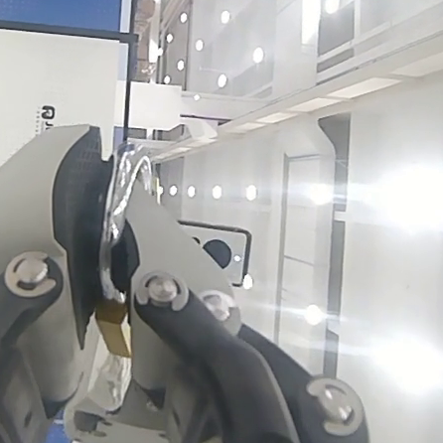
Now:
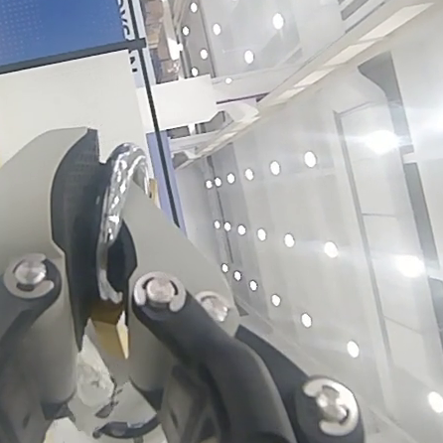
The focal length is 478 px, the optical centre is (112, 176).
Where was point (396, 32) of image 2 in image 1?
[361, 97]
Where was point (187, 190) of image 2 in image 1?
hidden
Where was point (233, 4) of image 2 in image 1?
[221, 26]
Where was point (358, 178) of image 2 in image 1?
[290, 221]
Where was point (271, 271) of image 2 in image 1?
hidden
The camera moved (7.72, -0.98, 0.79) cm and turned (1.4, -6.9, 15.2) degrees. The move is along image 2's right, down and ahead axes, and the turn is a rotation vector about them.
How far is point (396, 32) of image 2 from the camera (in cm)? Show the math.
Match in image 1: (361, 97)
Lens distortion: too large to triangulate
Depth ≈ 447.0 cm
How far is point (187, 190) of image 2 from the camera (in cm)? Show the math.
Match in image 1: hidden, so can't triangulate
Depth ≈ 711.1 cm
